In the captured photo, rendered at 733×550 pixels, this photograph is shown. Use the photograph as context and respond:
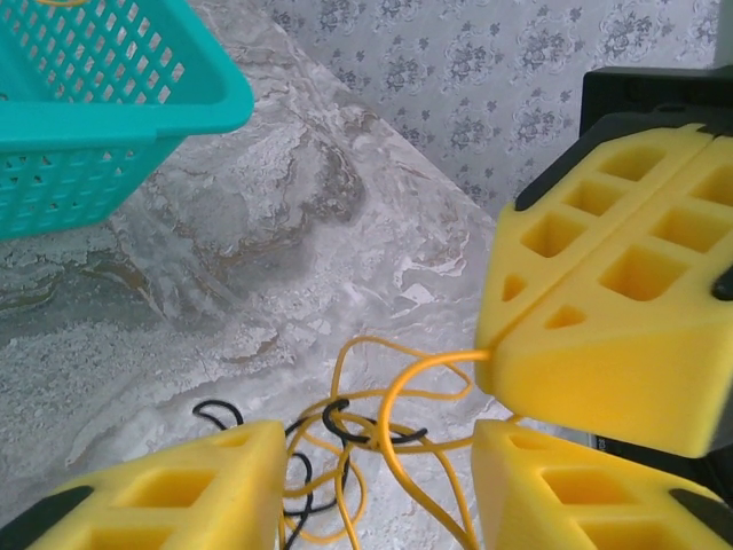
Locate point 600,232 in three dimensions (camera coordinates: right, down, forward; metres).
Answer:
(0.043, -0.008, 0.084)

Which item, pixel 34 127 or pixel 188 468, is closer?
pixel 188 468

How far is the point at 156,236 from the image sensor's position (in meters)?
0.258

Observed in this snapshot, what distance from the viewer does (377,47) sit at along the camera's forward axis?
22.87 inches

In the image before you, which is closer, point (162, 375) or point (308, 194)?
point (162, 375)

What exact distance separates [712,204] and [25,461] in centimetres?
22.4

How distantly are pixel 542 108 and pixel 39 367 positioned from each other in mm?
560

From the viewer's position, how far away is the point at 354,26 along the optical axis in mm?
577

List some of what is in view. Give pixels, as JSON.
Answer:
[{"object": "black cable", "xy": [331, 423]}]

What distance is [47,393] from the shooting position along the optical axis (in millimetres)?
182

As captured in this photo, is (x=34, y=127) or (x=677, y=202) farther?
(x=34, y=127)

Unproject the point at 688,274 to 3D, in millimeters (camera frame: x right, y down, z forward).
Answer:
(50, 0, 70)

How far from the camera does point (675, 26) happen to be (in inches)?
18.42

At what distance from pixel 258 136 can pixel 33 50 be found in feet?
0.505

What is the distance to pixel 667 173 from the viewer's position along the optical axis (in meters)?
0.085

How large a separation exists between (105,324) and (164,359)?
31 millimetres

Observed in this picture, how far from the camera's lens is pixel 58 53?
0.248 m

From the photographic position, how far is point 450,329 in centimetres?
37.1
